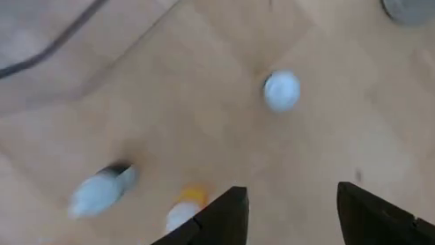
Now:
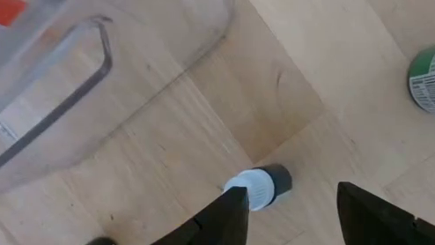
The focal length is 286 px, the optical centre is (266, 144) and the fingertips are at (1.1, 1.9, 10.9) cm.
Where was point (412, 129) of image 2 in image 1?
[385, 39]
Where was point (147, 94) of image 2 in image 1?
[151, 18]
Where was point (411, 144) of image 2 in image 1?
[385, 53]
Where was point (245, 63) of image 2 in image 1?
out of view
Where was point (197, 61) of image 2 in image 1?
out of view
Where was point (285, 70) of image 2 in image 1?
out of view
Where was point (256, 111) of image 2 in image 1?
[253, 32]
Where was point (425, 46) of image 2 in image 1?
out of view
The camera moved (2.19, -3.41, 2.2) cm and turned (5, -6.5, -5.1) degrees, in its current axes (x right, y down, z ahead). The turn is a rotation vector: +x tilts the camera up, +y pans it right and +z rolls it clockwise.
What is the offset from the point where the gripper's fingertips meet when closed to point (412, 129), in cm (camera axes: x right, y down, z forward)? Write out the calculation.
Match in image 1: (385, 39)
Lens distortion: small
With the camera's turn undone = (385, 39) rotated by (-5, 6.5, 5.1) degrees = (429, 74)
Disparity in y = 74 - 129 = -55 px
Pixels from centre = 74 - 144 = -70 px
Depth = (focal length × move down - pixels from centre × move ahead) / disparity = (286 × (-3.41) - (-70) × 2.2) / (-55) = (-975.26 - (-154)) / (-55) = -821.26 / (-55) = 14.9 cm
Right of the camera = (x - centre x) × depth / focal length = (412 - 266) × 14.9 / 286 = 7.6 cm
Down from the camera = (y - centre y) × depth / focal length = (129 - 144) × 14.9 / 286 = -0.8 cm
From the fingertips = (right, down, depth) - fingertips = (7.6, -0.8, 14.9) - (1.1, 1.9, 10.9) = (6.5, -2.7, 4.0) cm
Between the fingers? no
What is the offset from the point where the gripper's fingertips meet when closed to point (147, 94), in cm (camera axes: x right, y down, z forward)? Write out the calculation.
Match in image 1: (151, 18)
Lens distortion: small
With the camera's turn undone = (151, 18) rotated by (-5, 6.5, 5.1) degrees = (200, 43)
Disparity in x = 200 - 147 = 53 px
Pixels from centre = 200 - 266 = -66 px
Depth = (focal length × move right - pixels from centre × move ahead) / disparity = (286 × 2.19 - (-66) × 2.2) / 53 = (626.34 - (-145.2)) / 53 = 771.54 / 53 = 14.6 cm
Right of the camera = (x - centre x) × depth / focal length = (147 - 266) × 14.6 / 286 = -6.1 cm
Down from the camera = (y - centre y) × depth / focal length = (94 - 144) × 14.6 / 286 = -2.6 cm
From the fingertips = (right, down, depth) - fingertips = (-6.1, -2.6, 14.6) - (1.1, 1.9, 10.9) = (-7.2, -4.5, 3.7) cm
Between the fingers? no
